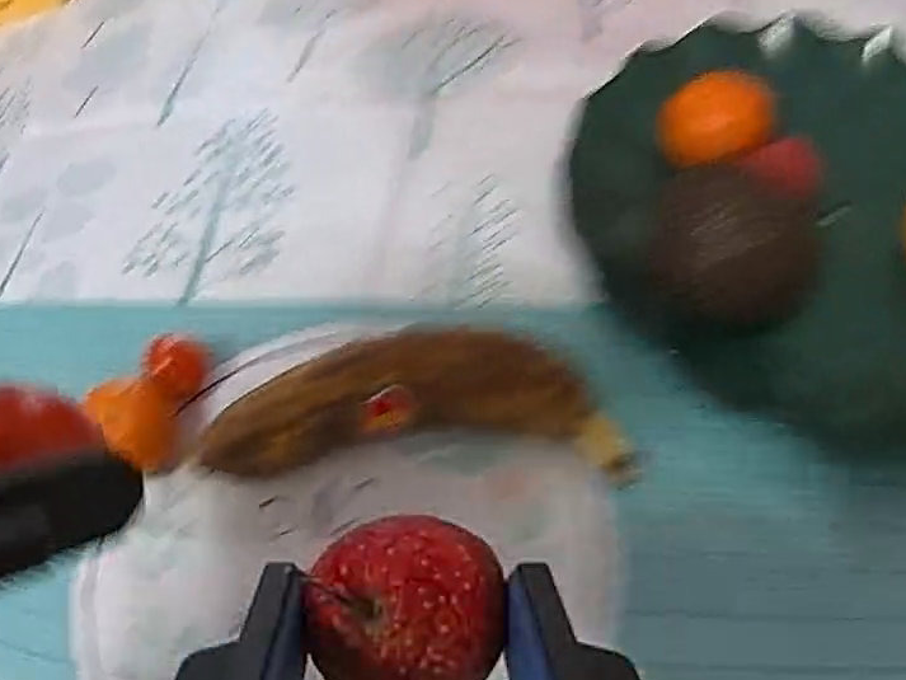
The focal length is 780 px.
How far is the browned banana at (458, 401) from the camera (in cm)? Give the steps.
Physical size ≈ 12.6 cm
Edges: (240, 400), (593, 403)
Apparent size = √((593 − 240)² + (403 − 400)²) = 353 px
Distance = focal length × physical size ÷ apparent size = 780 × 12.6 ÷ 353 = 27.8 cm
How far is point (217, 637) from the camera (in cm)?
26.4
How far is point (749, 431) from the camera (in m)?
0.260
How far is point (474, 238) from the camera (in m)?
0.332
